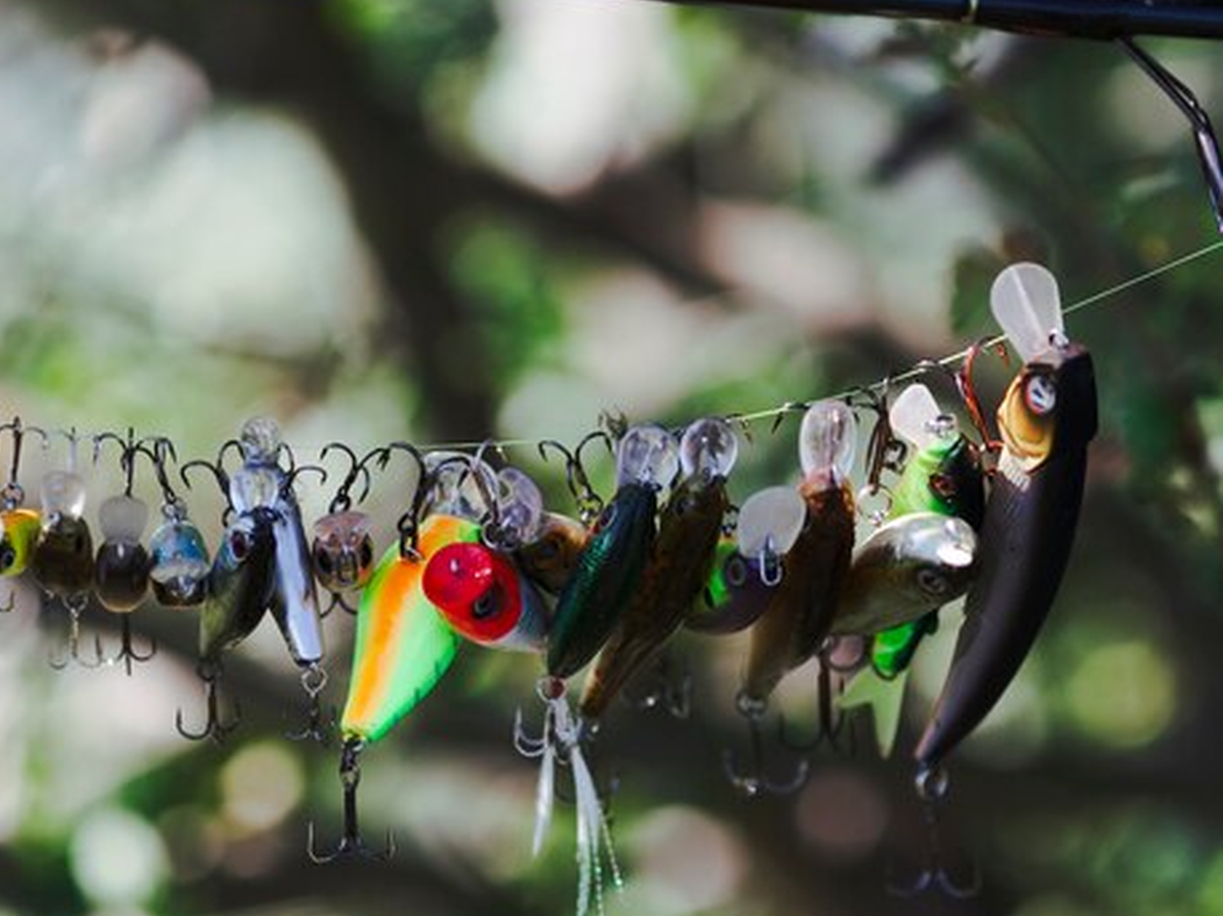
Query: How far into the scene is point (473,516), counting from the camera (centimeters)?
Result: approximately 57.5 centimeters
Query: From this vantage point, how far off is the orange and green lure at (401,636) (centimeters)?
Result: approximately 57.4 centimeters
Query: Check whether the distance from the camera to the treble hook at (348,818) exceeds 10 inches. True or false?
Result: true
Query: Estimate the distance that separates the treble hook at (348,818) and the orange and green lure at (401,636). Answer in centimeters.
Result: approximately 3.6 centimeters
